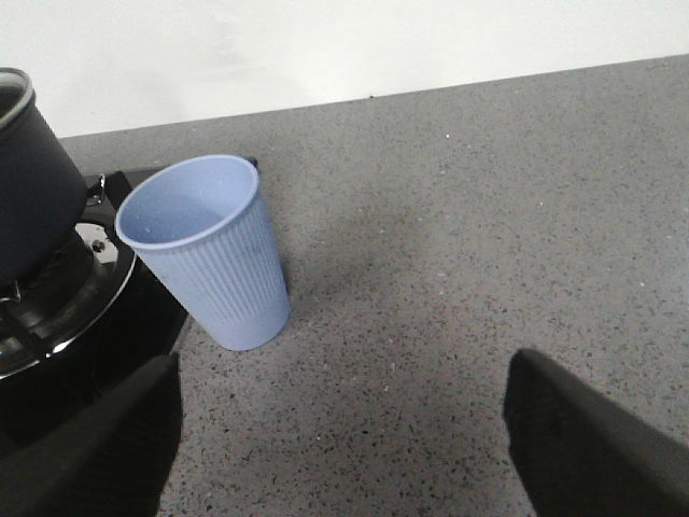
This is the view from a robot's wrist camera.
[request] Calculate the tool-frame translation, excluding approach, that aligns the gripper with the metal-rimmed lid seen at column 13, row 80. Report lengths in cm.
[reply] Left: 23 centimeters, then up: 5 centimeters
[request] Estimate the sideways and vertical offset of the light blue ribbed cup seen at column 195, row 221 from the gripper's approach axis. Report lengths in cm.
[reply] Left: 10 centimeters, then down: 3 centimeters
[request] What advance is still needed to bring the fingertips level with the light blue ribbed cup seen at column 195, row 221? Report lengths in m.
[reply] 0.23 meters
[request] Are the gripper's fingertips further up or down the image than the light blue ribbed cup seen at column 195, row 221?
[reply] Down
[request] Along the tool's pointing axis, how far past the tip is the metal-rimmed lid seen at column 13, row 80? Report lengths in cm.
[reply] 28 centimeters
